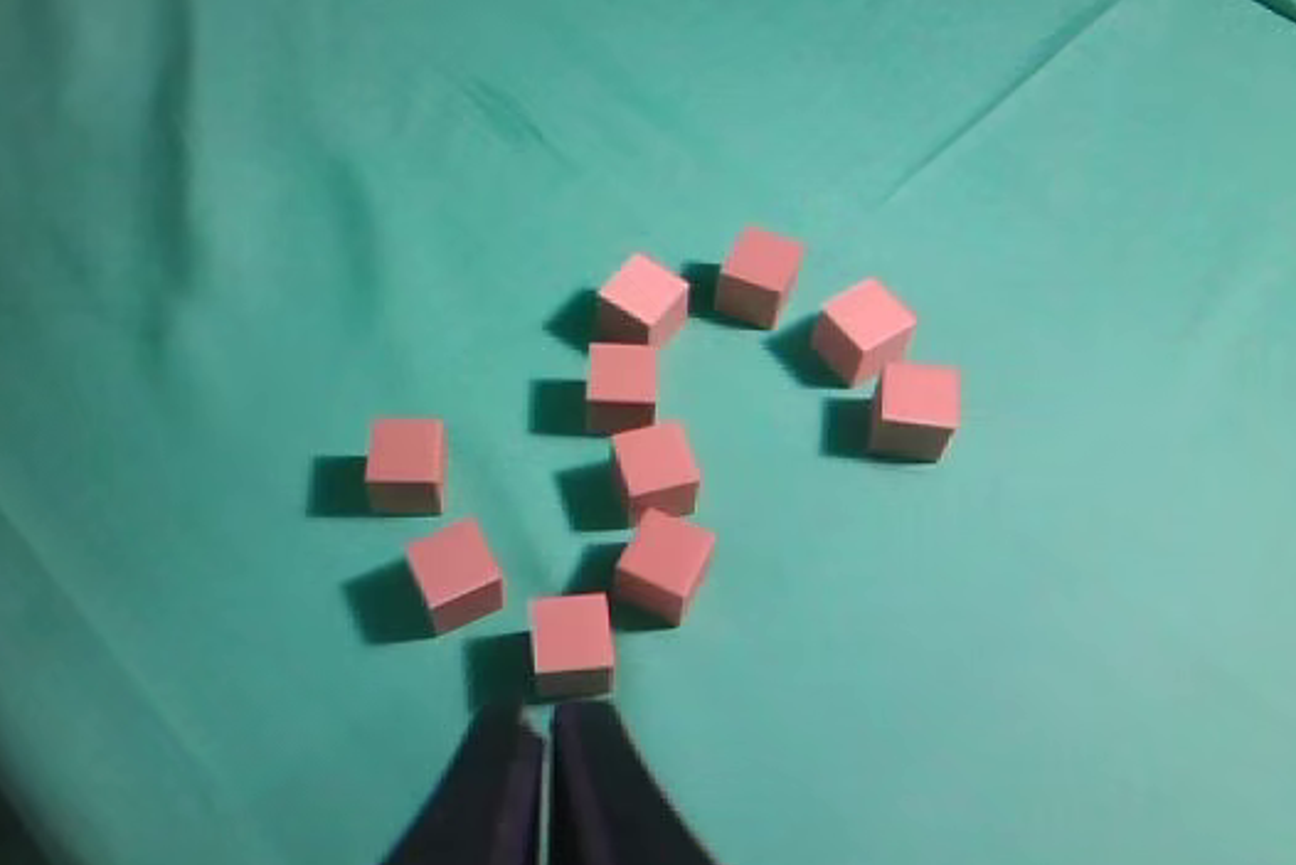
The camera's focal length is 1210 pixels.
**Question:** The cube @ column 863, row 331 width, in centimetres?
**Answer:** I'd put it at 4 cm.

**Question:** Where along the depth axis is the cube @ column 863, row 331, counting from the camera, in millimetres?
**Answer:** It's about 538 mm away.

